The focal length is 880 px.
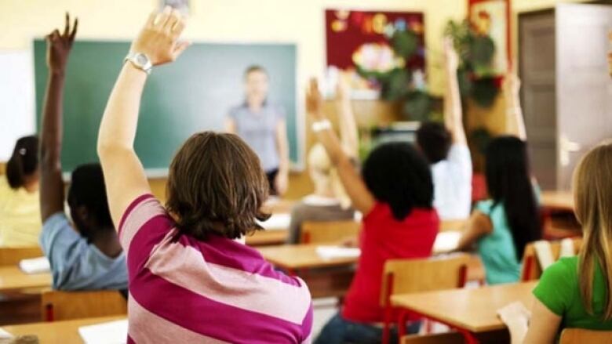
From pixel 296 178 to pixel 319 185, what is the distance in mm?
3894

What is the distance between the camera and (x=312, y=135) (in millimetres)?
8984

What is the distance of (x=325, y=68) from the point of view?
29.6 feet

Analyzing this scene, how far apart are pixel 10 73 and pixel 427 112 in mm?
4150

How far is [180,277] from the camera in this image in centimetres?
175

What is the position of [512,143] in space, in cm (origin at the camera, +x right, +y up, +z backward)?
(94, 13, -398)

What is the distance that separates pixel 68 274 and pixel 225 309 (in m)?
1.41

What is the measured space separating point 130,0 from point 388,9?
2.85 meters

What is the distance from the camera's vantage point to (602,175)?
2268 millimetres

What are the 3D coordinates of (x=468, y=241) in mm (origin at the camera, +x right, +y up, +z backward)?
(742, -320, -4012)

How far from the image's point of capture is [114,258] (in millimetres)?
3064

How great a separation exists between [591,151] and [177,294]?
3.90ft

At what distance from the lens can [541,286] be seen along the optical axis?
2.35m

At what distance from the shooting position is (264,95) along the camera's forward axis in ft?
26.8

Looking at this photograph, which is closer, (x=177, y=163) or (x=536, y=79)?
(x=177, y=163)

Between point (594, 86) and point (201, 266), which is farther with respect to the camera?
point (594, 86)

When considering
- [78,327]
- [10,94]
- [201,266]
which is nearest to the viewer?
[201,266]

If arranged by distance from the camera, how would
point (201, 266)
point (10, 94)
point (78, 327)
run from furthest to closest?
point (10, 94), point (78, 327), point (201, 266)

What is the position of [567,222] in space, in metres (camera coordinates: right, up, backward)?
(2.19, -0.42, -7.34)

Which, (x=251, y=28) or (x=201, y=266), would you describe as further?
(x=251, y=28)

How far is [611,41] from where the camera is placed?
2.93 metres

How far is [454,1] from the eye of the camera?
943 centimetres

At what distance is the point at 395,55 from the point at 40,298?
627 centimetres
